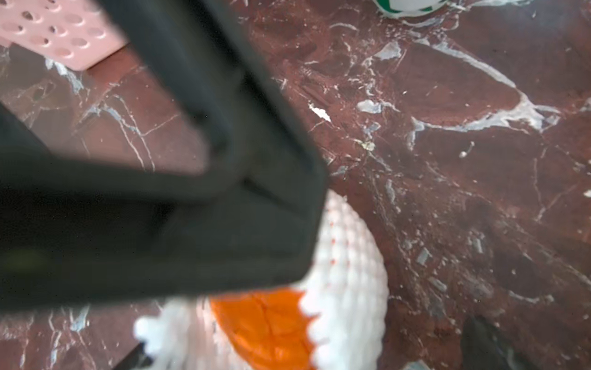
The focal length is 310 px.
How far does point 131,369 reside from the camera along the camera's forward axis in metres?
0.079

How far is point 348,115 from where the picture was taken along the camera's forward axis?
167 mm

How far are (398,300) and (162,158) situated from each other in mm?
161

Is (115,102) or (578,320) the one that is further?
(115,102)

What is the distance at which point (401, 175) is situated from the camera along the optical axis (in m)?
0.151

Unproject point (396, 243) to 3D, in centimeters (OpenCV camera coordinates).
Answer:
(4.8, 2.5, 14.7)

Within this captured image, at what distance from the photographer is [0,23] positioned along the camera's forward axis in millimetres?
190

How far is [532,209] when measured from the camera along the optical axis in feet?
0.420

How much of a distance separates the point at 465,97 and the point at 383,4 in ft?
0.218

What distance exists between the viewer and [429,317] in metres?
0.137

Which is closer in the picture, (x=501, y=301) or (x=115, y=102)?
(x=501, y=301)

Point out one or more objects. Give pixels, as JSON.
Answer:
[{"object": "orange", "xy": [269, 331]}]

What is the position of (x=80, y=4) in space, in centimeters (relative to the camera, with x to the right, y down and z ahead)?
(-13.0, -10.2, 19.2)

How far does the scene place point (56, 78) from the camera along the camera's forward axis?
267mm

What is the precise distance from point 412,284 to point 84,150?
0.235 meters

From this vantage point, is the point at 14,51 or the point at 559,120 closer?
the point at 559,120

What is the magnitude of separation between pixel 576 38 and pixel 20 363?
0.356 m

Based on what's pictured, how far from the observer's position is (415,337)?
138 mm
